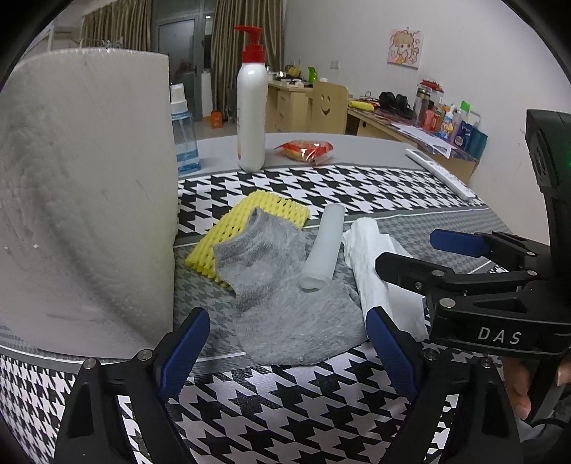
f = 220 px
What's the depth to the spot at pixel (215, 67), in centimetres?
235.5 centimetres
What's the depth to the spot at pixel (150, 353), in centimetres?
6.7 centimetres
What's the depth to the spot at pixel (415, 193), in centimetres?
29.1 centimetres
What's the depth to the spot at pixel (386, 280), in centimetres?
12.9 centimetres
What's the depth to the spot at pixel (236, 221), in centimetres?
18.6 centimetres
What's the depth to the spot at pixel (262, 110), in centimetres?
22.3 centimetres
